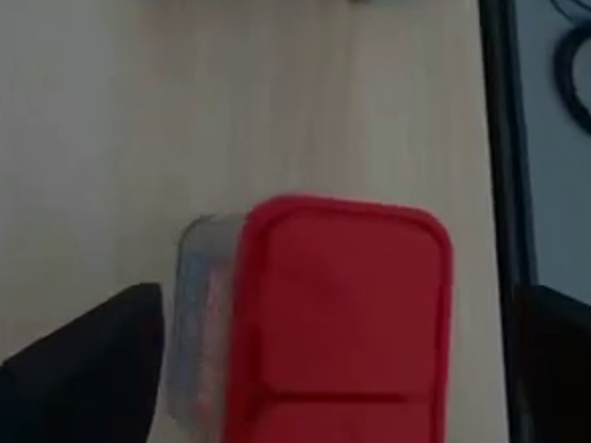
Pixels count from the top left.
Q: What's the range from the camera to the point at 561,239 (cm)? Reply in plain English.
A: About 136.9 cm from the camera.
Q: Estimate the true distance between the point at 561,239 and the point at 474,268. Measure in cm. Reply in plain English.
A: roughly 122.7 cm
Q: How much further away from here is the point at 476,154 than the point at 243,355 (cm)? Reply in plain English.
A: 11.6 cm behind.
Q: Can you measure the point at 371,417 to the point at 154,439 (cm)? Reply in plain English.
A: Looks like 9.6 cm.
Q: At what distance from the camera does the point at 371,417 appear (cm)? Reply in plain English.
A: Roughly 13.0 cm from the viewpoint.
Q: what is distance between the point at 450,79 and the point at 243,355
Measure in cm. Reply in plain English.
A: The distance is about 15.1 cm.
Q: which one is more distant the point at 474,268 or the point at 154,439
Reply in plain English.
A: The point at 474,268 sits farther back.
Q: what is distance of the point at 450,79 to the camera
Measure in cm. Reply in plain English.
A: 23.8 cm, roughly.
